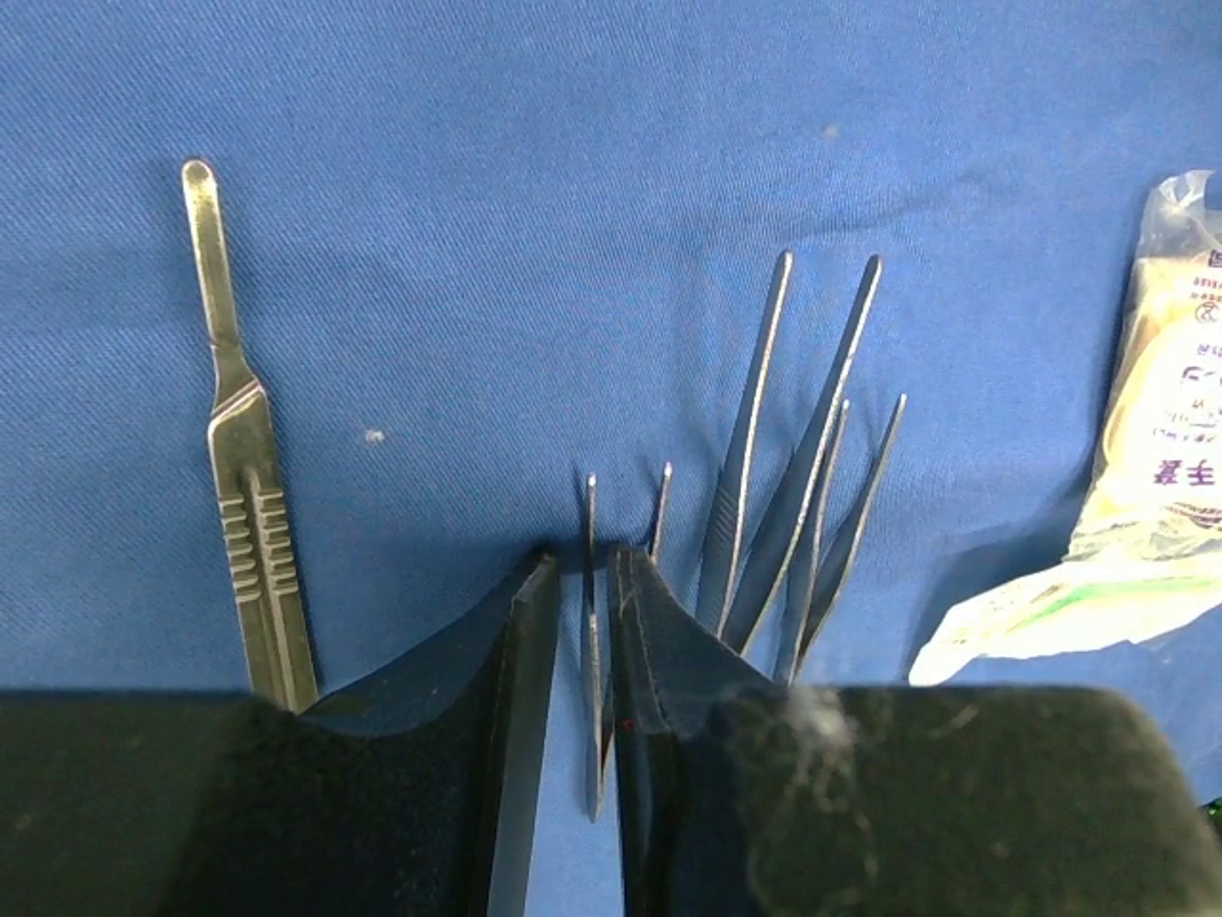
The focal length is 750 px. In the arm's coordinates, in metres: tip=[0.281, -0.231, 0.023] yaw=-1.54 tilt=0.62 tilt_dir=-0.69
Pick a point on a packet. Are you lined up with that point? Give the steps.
Packet: at (1138, 574)
Spot straight below the gripper: (581, 561)
Offset right in the image ≈ 0.172 m
Offset up in the image ≈ -0.040 m
Image right, in the arm's axes = (cos(yaw), sin(yaw)) = (cos(-1.54), sin(-1.54)) = (0.031, -1.000)
Image up, in the arm's axes = (-sin(yaw), cos(yaw)) = (1.000, 0.031)
Move = offset right × image right + offset up × image up = 0.172 × (0.031, -1.000) + (-0.040) × (1.000, 0.031) = (-0.035, -0.173) m
Target = tip + move = (0.281, -0.231) + (-0.035, -0.173) = (0.246, -0.404) m
Distance to move = √((-0.035)² + (-0.173)²) = 0.177 m
Lined up (within 0.02 m)? 0.177 ≥ 0.02, so no
